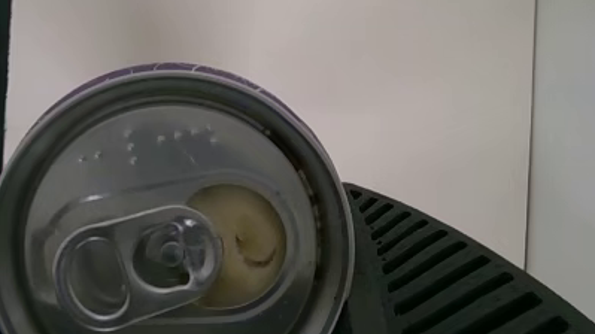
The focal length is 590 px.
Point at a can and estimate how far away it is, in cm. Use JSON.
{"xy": [164, 142], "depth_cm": 8.9}
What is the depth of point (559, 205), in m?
0.330
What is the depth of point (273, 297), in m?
0.089
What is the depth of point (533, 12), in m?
0.349
